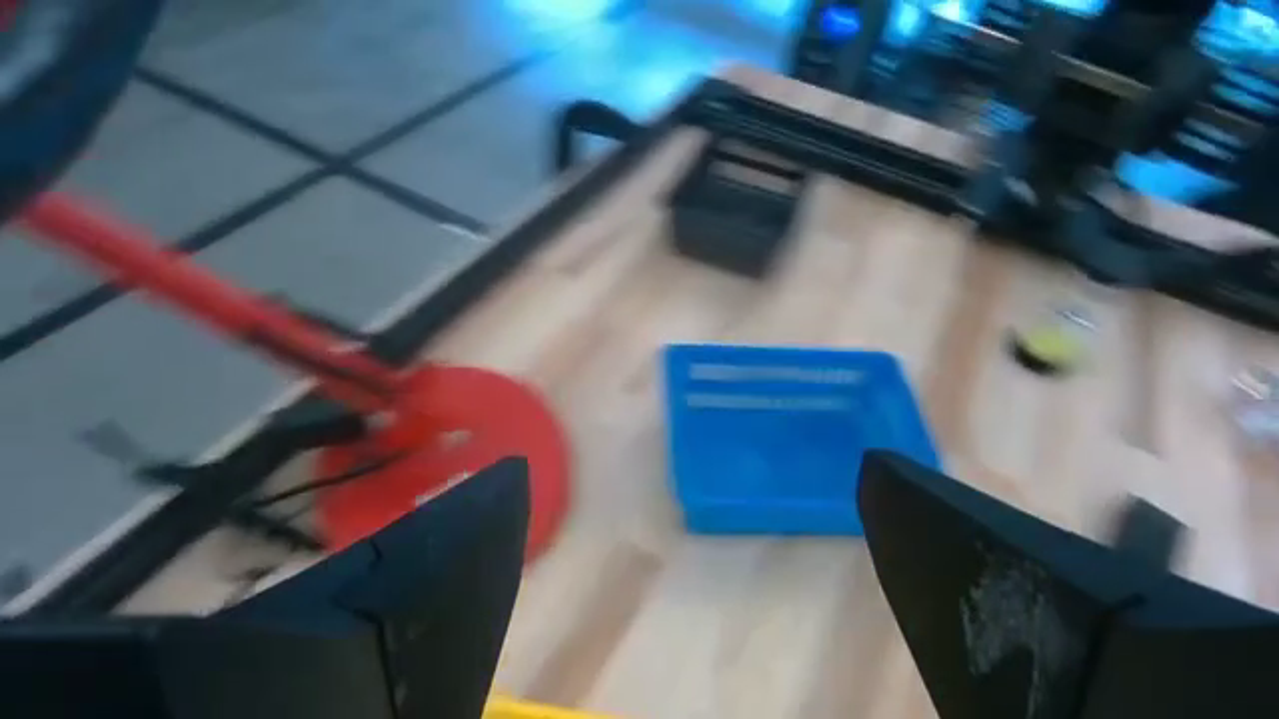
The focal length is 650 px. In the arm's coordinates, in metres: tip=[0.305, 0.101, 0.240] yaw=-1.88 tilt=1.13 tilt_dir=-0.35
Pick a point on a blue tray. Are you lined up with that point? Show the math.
Blue tray: at (780, 410)
Where the gripper would land if lowered straight down: below the image
Gap right in the image ≈ 0.099 m
Gap up in the image ≈ 0.222 m
Image right, in the arm's axes = (cos(yaw), sin(yaw)) = (cos(-1.88), sin(-1.88)) = (-0.304, -0.953)
Image up, in the arm's axes = (-sin(yaw), cos(yaw)) = (0.953, -0.304)
Move = gap right * image right + gap up * image up = 0.099 * (-0.304, -0.953) + 0.222 * (0.953, -0.304) = (0.181, -0.162) m
New position = tip + move = (0.305, 0.101) + (0.181, -0.162) = (0.486, -0.061) m
Distance to move = sqrt(0.181^2 + (-0.162)^2) = 0.243 m
Lined up (within 0.02 m)? 0.243 >= 0.02, so no
